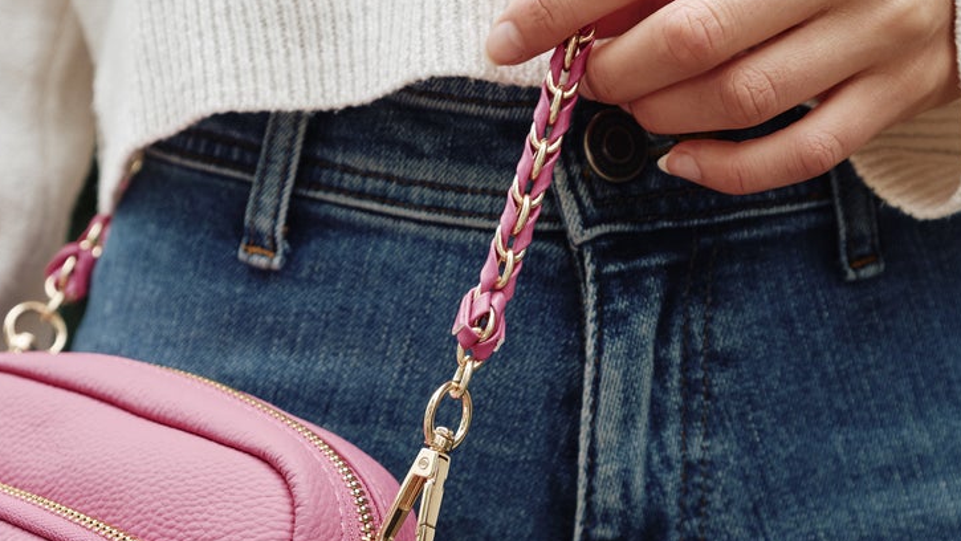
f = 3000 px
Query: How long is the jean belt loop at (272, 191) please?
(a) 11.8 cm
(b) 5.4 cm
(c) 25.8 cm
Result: b
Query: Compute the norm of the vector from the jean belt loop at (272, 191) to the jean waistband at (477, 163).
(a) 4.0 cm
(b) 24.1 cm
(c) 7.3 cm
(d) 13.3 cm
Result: c
